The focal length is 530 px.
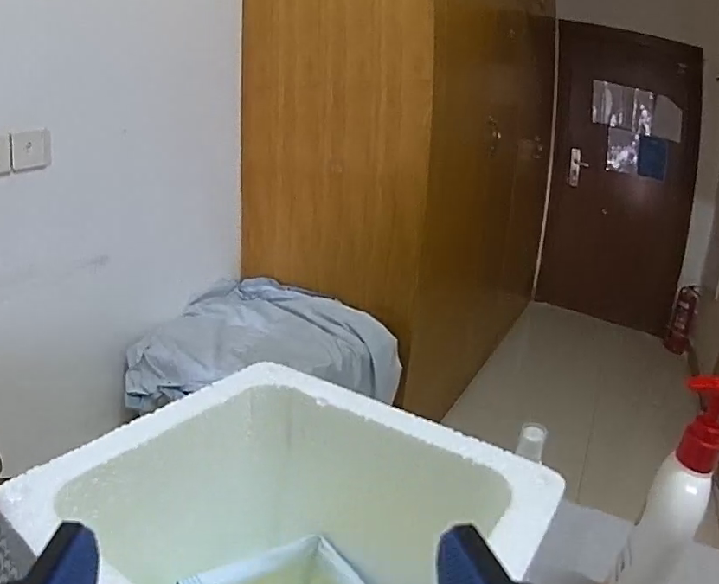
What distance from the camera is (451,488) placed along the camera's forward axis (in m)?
0.23

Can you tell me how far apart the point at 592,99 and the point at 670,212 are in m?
0.90

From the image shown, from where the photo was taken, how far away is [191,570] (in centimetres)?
24.8

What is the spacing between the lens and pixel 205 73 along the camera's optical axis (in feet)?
4.43

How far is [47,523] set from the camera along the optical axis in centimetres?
14.9

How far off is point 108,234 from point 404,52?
86.6cm

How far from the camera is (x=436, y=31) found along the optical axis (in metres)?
1.23

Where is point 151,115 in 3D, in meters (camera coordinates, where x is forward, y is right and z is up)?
(1.216, -0.498, 0.464)

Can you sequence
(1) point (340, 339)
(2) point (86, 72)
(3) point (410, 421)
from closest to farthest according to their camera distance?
(3) point (410, 421), (2) point (86, 72), (1) point (340, 339)

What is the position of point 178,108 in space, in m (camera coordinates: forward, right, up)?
(1.295, -0.454, 0.504)

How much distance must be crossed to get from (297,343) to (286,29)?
89.5 centimetres

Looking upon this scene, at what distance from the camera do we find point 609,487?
1697 mm

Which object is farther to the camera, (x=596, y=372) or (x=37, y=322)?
(x=596, y=372)

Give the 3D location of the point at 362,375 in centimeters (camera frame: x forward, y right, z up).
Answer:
(133.6, 1.0, -21.2)

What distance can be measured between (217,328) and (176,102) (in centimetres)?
62.1

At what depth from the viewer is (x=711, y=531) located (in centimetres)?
144.0

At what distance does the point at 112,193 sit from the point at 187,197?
0.26m

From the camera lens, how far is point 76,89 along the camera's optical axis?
100.3 centimetres

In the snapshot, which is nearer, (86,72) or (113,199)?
(86,72)

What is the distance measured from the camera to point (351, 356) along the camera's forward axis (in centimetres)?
130.8

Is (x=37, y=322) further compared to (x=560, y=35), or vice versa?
(x=560, y=35)

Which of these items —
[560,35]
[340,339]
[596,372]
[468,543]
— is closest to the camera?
[468,543]

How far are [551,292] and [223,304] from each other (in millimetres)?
2827
